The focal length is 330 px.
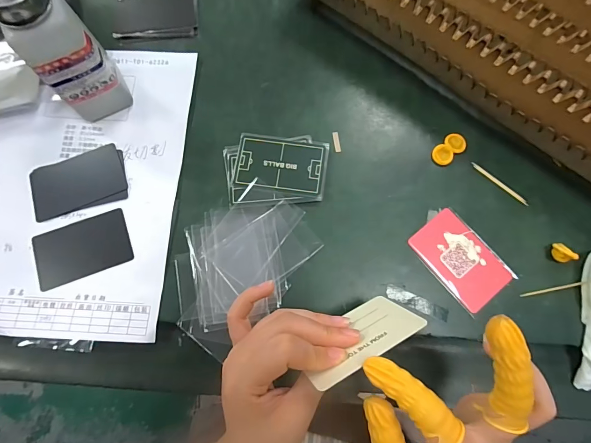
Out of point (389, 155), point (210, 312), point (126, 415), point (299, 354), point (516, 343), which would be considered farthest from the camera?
point (126, 415)

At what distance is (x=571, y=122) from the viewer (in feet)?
0.903

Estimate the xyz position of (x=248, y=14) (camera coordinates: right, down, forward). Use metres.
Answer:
(-0.052, -0.235, 0.380)

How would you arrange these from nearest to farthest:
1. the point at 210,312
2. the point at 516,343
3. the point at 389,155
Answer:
the point at 516,343, the point at 210,312, the point at 389,155

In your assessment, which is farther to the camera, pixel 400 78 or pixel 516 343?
pixel 400 78

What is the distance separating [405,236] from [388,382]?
158 millimetres

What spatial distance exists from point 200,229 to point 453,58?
0.282 meters

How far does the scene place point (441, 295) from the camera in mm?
299

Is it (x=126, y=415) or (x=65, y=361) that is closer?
(x=65, y=361)

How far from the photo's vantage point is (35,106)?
346 millimetres

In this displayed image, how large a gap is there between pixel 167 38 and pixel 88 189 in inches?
7.35

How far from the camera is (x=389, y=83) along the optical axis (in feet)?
1.160

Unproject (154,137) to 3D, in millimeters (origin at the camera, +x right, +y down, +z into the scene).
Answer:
(-143, -85, 343)

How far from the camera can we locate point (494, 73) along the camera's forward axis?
28.6 centimetres

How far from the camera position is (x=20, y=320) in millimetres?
295

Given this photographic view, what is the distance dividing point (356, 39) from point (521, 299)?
31.4 cm

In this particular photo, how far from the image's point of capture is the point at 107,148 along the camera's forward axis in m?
0.338

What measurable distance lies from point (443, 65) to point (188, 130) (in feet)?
0.845

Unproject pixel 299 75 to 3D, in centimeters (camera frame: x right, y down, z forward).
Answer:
(0.4, -15.8, 36.0)

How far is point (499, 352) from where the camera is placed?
168 mm

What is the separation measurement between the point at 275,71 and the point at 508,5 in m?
0.224

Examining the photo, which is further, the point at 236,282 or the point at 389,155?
the point at 389,155

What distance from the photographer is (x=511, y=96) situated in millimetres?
292
